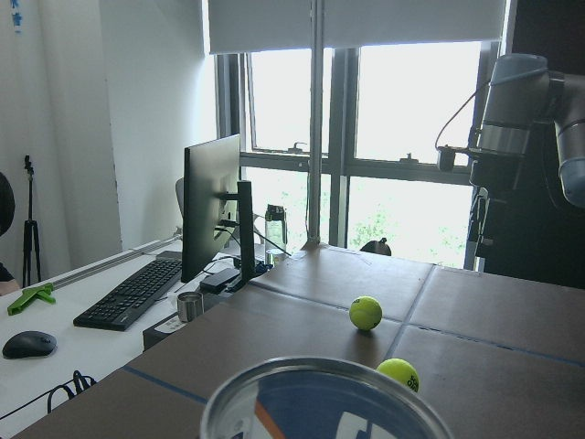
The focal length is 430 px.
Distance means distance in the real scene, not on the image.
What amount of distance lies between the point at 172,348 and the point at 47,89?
197.7 cm

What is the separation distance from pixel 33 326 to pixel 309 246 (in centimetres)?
78.8

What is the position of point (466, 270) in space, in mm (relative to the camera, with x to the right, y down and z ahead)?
(492, 137, 1206)

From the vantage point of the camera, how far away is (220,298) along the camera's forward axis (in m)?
1.065

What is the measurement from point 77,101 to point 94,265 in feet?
3.723

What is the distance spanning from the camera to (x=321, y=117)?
1.259 meters

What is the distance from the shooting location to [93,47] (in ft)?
6.669

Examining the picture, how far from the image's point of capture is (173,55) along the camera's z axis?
2496mm

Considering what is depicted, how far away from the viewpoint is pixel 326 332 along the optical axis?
85.7cm

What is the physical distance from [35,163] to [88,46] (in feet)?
2.341

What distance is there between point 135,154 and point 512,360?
2.076 m

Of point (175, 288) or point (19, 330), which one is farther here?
point (175, 288)

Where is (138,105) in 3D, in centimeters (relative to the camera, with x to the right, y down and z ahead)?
(-82.9, -62.5, 228.2)

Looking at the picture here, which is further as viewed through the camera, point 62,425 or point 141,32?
point 141,32

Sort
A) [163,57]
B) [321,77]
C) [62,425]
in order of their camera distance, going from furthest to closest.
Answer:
[163,57]
[321,77]
[62,425]

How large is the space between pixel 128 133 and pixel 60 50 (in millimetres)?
501

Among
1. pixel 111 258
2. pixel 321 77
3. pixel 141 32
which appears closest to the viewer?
pixel 321 77

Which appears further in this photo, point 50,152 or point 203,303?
point 50,152

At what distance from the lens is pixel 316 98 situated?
1233 millimetres

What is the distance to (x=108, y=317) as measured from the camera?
106.0 cm

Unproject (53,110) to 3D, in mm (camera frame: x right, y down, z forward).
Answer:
(-1256, -587, 2226)

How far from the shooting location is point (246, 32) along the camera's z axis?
106.41 inches

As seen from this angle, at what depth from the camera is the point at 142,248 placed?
163.3 cm
